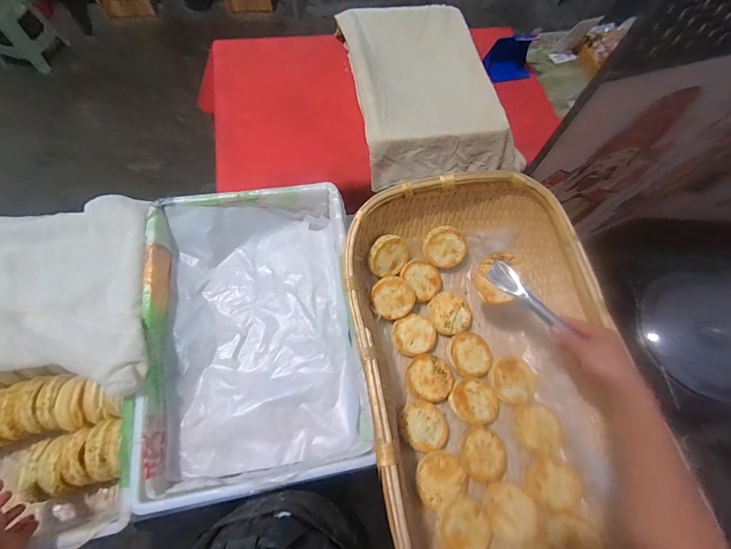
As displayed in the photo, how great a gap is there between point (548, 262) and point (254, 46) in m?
1.25

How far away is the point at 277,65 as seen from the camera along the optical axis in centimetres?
125.2

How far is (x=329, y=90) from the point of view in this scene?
126.1cm

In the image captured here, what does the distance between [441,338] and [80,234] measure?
81.6 centimetres

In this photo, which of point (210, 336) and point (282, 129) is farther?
point (282, 129)

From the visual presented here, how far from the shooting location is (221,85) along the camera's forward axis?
1.17 metres

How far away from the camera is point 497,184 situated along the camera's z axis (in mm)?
732

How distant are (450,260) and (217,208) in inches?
21.88

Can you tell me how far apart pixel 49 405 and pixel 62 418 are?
3.2 cm

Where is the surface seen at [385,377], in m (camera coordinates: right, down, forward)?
(0.041, 0.207, 0.691)

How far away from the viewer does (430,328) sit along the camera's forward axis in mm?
765

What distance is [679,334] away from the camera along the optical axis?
52.19 inches

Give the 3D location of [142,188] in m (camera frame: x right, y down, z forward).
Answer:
(-1.427, -0.551, 2.195)

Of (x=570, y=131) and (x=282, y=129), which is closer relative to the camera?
(x=570, y=131)

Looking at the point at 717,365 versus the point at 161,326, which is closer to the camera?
the point at 161,326

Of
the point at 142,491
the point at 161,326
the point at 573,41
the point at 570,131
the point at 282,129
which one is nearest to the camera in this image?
the point at 142,491

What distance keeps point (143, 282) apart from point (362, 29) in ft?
3.57

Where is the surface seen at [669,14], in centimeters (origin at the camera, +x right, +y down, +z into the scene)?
(40.1, -34.4, 45.3)

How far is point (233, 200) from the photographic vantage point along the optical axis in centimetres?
78.4

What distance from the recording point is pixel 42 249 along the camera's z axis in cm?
70.9

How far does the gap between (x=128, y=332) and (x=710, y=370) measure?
5.791ft

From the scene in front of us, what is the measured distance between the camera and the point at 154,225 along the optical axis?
74.6 centimetres

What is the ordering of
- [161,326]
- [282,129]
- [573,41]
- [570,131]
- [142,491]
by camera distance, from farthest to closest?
[573,41] → [282,129] → [161,326] → [570,131] → [142,491]
